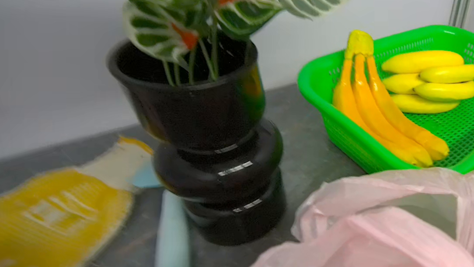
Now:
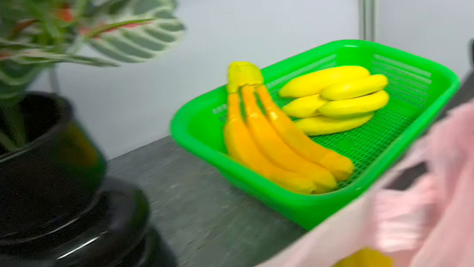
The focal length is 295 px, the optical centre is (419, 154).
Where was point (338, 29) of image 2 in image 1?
[431, 14]
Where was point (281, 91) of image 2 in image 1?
[384, 65]
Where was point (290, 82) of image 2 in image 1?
[392, 57]
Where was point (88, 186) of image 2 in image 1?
[250, 120]
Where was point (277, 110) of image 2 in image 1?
[378, 81]
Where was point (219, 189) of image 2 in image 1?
[319, 144]
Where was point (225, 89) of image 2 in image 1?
[343, 53]
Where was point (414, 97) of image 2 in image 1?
out of view
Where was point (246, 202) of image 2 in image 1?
[342, 161]
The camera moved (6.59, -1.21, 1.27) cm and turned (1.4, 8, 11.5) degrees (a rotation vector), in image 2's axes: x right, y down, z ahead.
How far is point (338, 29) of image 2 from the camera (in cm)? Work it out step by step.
Match in image 1: (431, 14)
Lens distortion: small, but non-square pixels can throw off triangulation
Depth by eye ≈ 73.1 cm
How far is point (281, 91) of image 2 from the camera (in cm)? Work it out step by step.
Match in image 1: (384, 65)
Lens distortion: small, but non-square pixels can throw off triangulation
Depth by eye ≈ 46.2 cm
